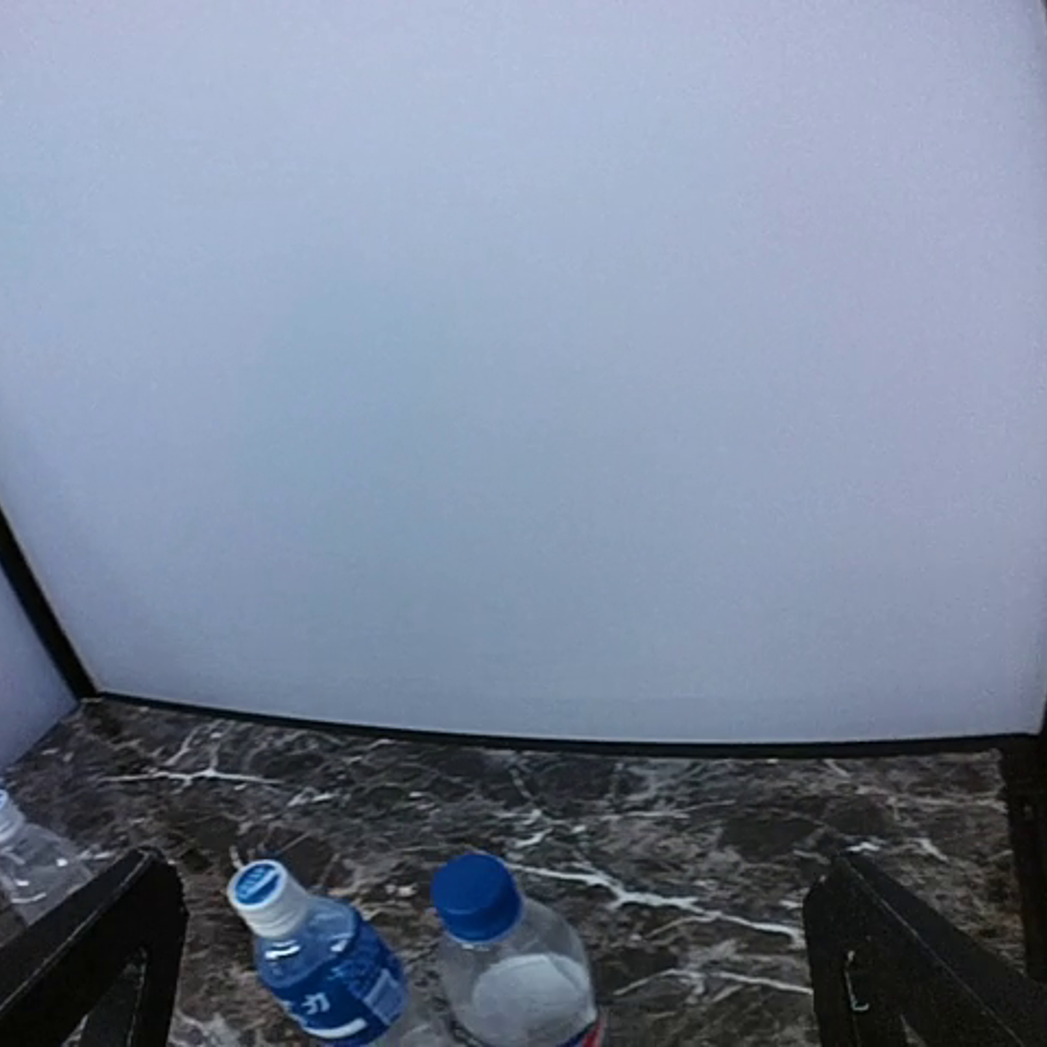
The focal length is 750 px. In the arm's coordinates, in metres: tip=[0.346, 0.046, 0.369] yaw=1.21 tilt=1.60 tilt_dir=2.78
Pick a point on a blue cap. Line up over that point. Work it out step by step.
Blue cap: at (476, 895)
Spot straight below the gripper: below the image
Gap right in the image ≈ -0.042 m
Gap up in the image ≈ 0.107 m
Image right, in the arm's axes = (cos(yaw), sin(yaw)) = (cos(1.21), sin(1.21)) = (0.353, 0.936)
Image up, in the arm's axes = (-sin(yaw), cos(yaw)) = (-0.936, 0.353)
Move = gap right × image right + gap up × image up = -0.042 × (0.353, 0.936) + 0.107 × (-0.936, 0.353) = (-0.115, -0.002) m
New position = tip + move = (0.346, 0.046) + (-0.115, -0.002) = (0.231, 0.044) m
Distance to move = √((-0.115)² + (-0.002)²) = 0.115 m
Lined up to begin with (within 0.02 m)? 0.115 ≥ 0.02, so no
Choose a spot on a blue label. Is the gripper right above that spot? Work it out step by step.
Blue label: at (350, 1002)
Spot straight below the gripper: below the image
Gap right in the image ≈ -0.134 m
Gap up in the image ≈ 0.124 m
Image right, in the arm's axes = (cos(yaw), sin(yaw)) = (cos(1.21), sin(1.21)) = (0.353, 0.936)
Image up, in the arm's axes = (-sin(yaw), cos(yaw)) = (-0.936, 0.353)
Move = gap right × image right + gap up × image up = -0.134 × (0.353, 0.936) + 0.124 × (-0.936, 0.353) = (-0.163, -0.082) m
New position = tip + move = (0.346, 0.046) + (-0.163, -0.082) = (0.183, -0.036) m
Distance to move = √((-0.163)² + (-0.082)²) = 0.182 m
Lined up (within 0.02 m)? 0.182 ≥ 0.02, so no
